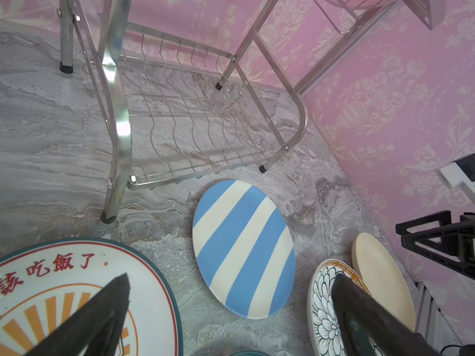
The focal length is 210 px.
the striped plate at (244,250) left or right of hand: right
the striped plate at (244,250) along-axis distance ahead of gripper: 7 inches
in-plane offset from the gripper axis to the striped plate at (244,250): 1 inch right, 7 inches down
